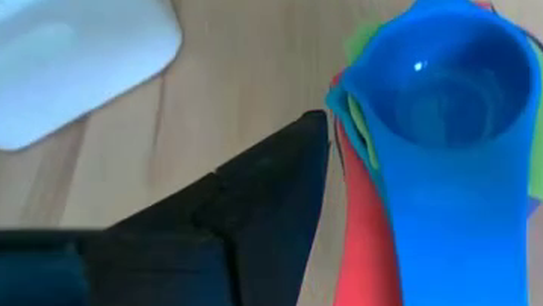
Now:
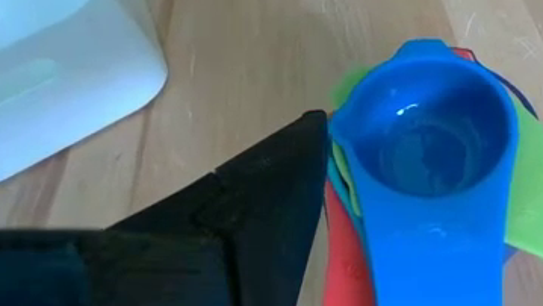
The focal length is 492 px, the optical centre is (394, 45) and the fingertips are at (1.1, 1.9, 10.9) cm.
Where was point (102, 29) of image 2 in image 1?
out of view
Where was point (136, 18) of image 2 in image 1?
out of view
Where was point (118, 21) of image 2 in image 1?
out of view
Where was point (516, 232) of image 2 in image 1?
[541, 183]
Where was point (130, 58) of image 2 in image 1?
[143, 25]
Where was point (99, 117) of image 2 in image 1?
[114, 82]
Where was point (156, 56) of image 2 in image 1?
[170, 22]
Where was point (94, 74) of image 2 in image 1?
[108, 40]
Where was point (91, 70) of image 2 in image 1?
[105, 35]
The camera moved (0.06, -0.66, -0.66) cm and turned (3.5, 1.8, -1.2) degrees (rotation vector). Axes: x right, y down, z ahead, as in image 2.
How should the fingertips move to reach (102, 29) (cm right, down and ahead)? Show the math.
Match in image 1: out of view, so can't triangulate
Estimated depth ≈ 25.3 cm
Right of the camera ≈ -15.2 cm
Down from the camera ≈ -0.8 cm
From the fingertips = (right, down, depth) - fingertips = (-15.2, -0.8, 25.3) - (1.1, 1.9, 10.9) = (-16.3, -2.7, 14.4) cm
Between the fingers? no
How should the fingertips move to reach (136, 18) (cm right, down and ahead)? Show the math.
Match in image 1: out of view, so can't triangulate
Estimated depth ≈ 28.9 cm
Right of the camera = (x - centre x) × depth / focal length = (136 - 394) × 28.9 / 492 = -15.2 cm
Down from the camera = (y - centre y) × depth / focal length = (18 - 45) × 28.9 / 492 = -1.6 cm
From the fingertips = (right, down, depth) - fingertips = (-15.2, -1.6, 28.9) - (1.1, 1.9, 10.9) = (-16.3, -3.5, 18.0) cm
Between the fingers? no
